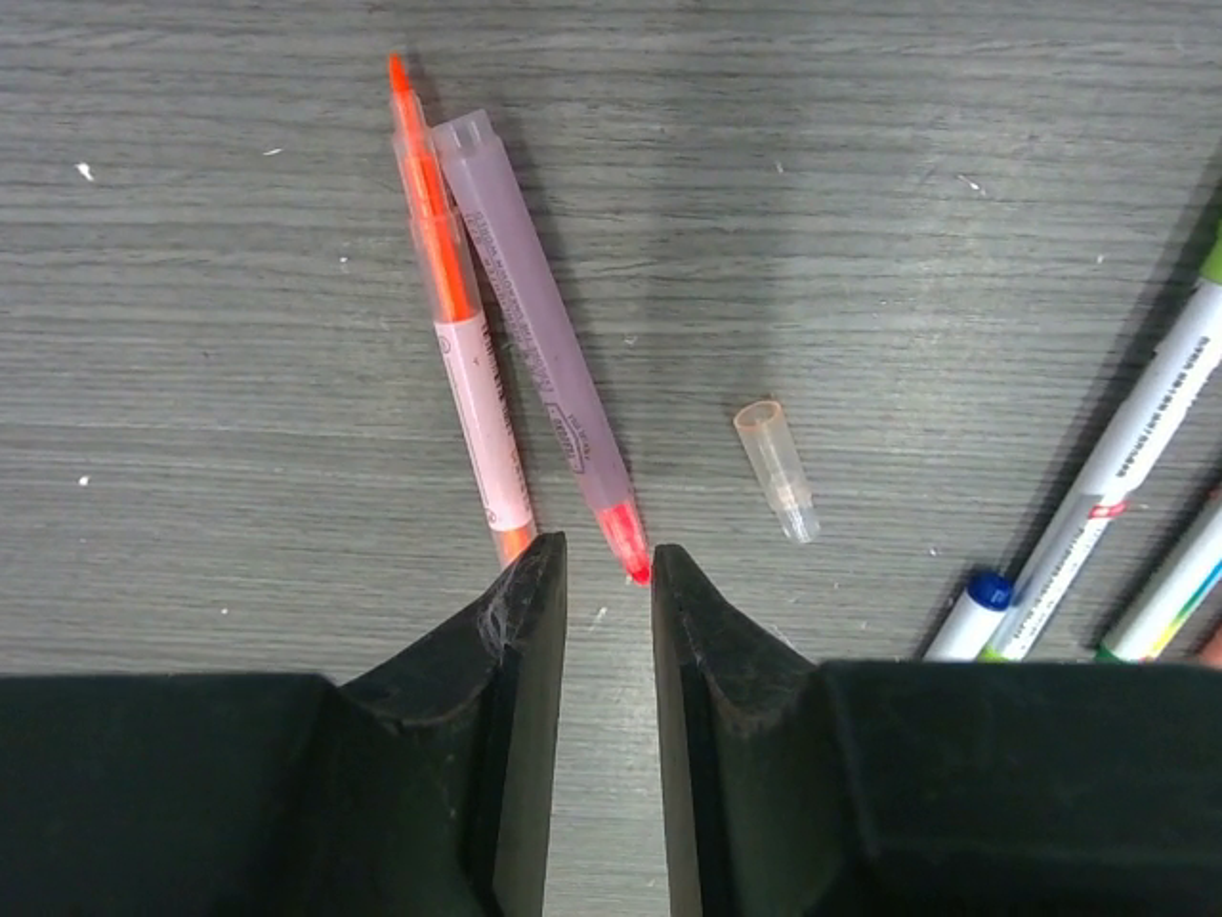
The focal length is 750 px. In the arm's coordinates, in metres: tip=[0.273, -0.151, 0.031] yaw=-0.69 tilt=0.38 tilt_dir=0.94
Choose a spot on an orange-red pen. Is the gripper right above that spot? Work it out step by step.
Orange-red pen: pixel (461, 323)
Where the gripper would land: (602, 514)
Error right in the image: about -0.027 m
Error up in the image: about 0.042 m
Image right, in the arm's axes = (cos(yaw), sin(yaw)) = (cos(-0.69), sin(-0.69)) = (0.771, -0.637)
Image up, in the arm's axes = (-sin(yaw), cos(yaw)) = (0.637, 0.771)
Move = error right * image right + error up * image up = -0.027 * (0.771, -0.637) + 0.042 * (0.637, 0.771) = (0.006, 0.050) m
Goal = tip + move = (0.273, -0.151) + (0.006, 0.050) = (0.279, -0.101) m
Distance to move = sqrt(0.006^2 + 0.050^2) = 0.050 m
Lined up (within 0.02 m)? 0.050 >= 0.02, so no
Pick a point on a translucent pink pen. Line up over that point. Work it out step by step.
Translucent pink pen: pixel (478, 167)
Where the gripper would land: (602, 514)
Error right in the image: about -0.022 m
Error up in the image: about 0.069 m
Image right, in the arm's axes = (cos(yaw), sin(yaw)) = (cos(-0.69), sin(-0.69)) = (0.771, -0.637)
Image up, in the arm's axes = (-sin(yaw), cos(yaw)) = (0.637, 0.771)
Move = error right * image right + error up * image up = -0.022 * (0.771, -0.637) + 0.069 * (0.637, 0.771) = (0.027, 0.067) m
Goal = tip + move = (0.273, -0.151) + (0.027, 0.067) = (0.300, -0.084) m
Distance to move = sqrt(0.027^2 + 0.067^2) = 0.072 m
Lined up already (within 0.02 m)? 0.072 >= 0.02, so no
